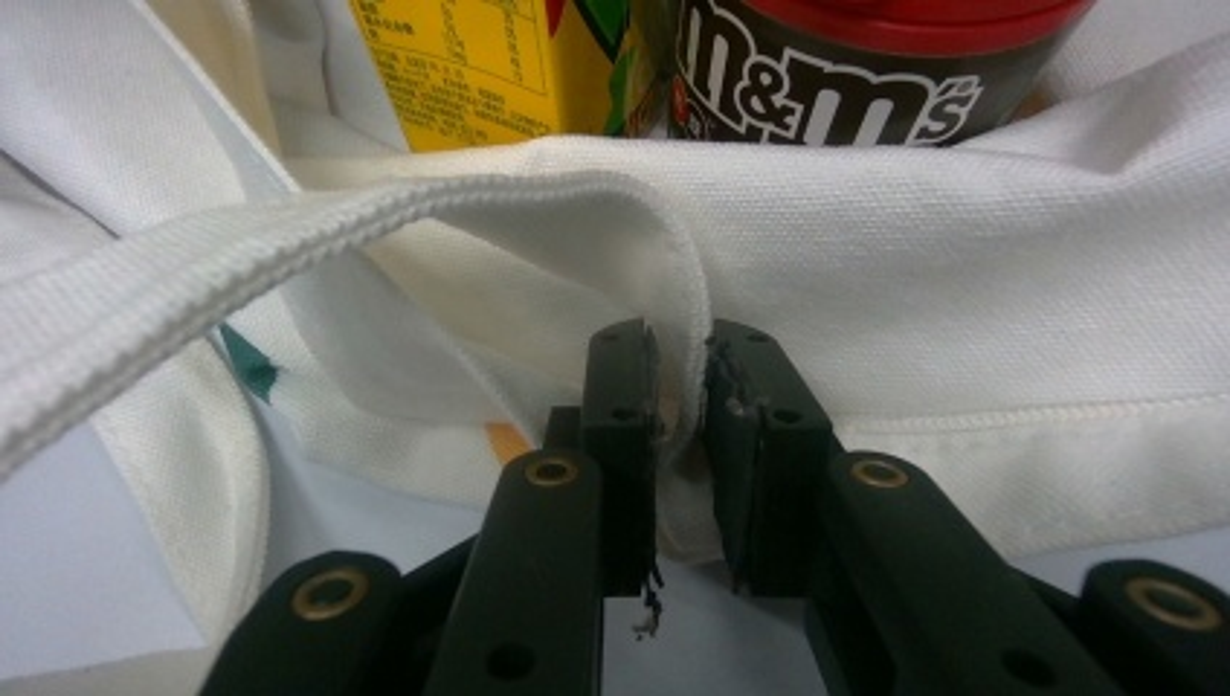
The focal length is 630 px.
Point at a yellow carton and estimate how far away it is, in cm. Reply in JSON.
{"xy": [506, 71], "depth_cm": 10.7}
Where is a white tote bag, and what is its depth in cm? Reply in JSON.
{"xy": [984, 282], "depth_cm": 10.4}
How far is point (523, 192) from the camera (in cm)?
7.0
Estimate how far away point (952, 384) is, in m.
0.098
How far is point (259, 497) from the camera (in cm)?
11.7
